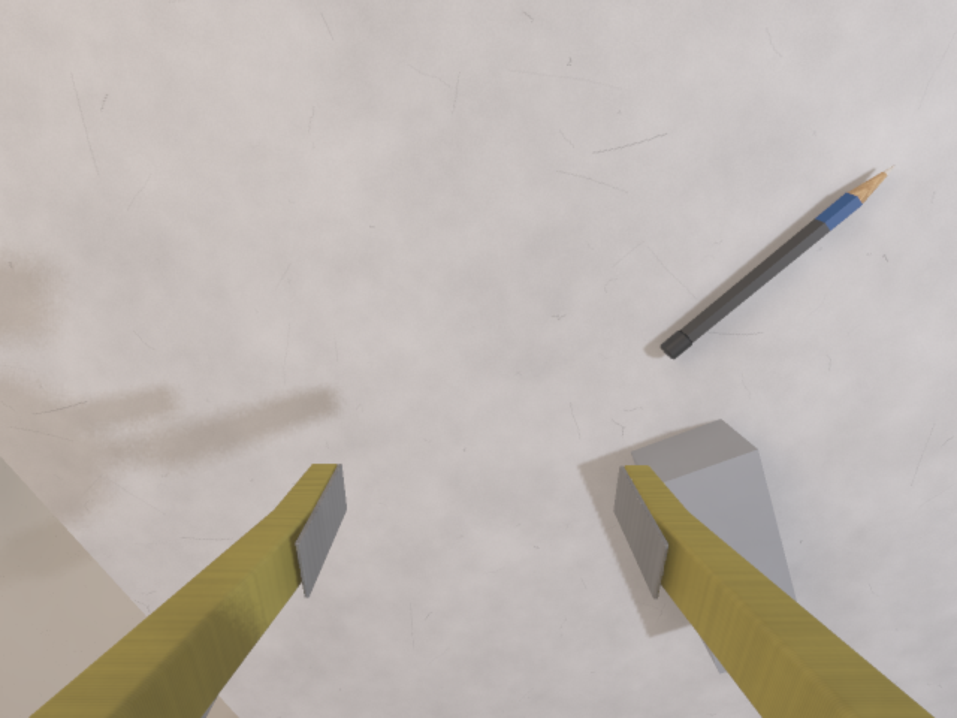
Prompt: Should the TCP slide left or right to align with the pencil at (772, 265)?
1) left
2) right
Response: 2) right

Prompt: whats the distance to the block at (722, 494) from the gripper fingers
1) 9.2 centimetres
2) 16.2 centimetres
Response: 2) 16.2 centimetres

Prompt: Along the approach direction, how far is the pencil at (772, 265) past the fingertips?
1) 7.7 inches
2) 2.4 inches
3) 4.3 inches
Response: 3) 4.3 inches

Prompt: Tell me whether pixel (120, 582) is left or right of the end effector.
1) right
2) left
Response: 2) left

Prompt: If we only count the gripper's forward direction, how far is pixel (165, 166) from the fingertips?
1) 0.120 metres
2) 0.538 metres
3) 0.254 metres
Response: 1) 0.120 metres

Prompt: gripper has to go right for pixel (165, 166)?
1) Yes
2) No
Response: 2) No

